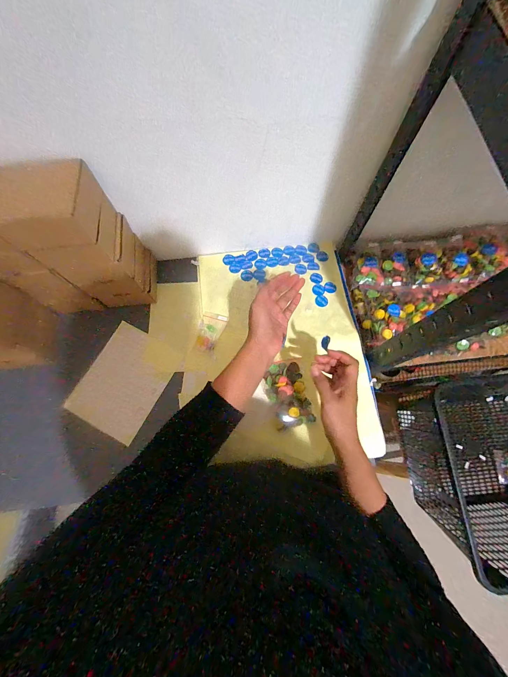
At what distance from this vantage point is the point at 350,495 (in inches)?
14.99

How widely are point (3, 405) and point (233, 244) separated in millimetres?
568

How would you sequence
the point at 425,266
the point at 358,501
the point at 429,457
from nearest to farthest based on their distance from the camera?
the point at 358,501 → the point at 425,266 → the point at 429,457

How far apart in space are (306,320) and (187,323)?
0.844ft

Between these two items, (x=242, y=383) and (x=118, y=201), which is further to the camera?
(x=118, y=201)

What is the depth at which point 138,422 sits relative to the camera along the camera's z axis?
527mm

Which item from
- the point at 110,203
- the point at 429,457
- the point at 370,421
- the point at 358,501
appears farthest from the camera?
the point at 429,457

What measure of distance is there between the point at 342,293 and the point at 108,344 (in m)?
0.51

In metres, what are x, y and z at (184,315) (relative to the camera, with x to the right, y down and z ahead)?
(-0.149, -0.049, 0.587)

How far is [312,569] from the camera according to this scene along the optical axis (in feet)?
1.18

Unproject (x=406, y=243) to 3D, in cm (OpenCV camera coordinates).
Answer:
(34.5, -21.5, 61.3)

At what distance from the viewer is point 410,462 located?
87.5 centimetres

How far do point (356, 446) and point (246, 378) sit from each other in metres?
0.19

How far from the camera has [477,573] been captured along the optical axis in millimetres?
531

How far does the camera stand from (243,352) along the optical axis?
1.356 feet

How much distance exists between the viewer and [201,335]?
22.48 inches

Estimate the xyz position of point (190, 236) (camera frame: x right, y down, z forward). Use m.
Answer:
(-0.137, -0.221, 0.587)

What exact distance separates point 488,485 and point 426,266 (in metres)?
0.73

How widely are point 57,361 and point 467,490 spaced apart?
46.09 inches

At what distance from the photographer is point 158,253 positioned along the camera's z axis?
59.3 centimetres

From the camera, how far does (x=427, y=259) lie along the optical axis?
0.59 m

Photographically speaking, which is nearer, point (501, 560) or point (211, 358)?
point (211, 358)
